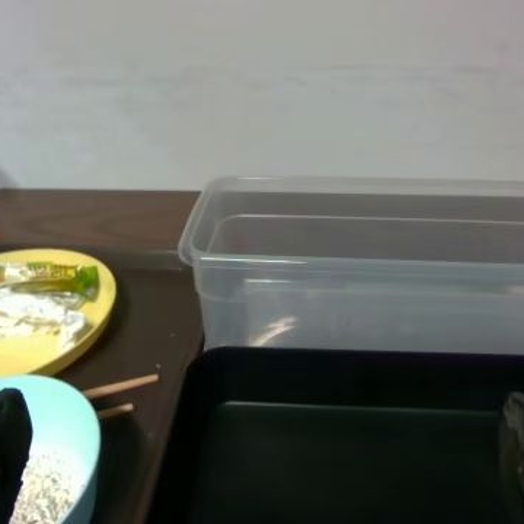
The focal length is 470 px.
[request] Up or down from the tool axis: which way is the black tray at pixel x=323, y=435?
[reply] Down.
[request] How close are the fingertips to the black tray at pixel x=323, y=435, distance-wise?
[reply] 21.1 cm.
